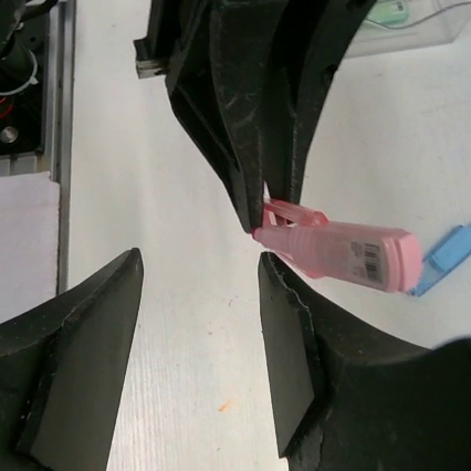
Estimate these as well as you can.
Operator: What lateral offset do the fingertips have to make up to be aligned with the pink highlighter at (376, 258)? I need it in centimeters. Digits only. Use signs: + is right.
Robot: +5.7
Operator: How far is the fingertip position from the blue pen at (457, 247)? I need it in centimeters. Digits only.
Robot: 33.7
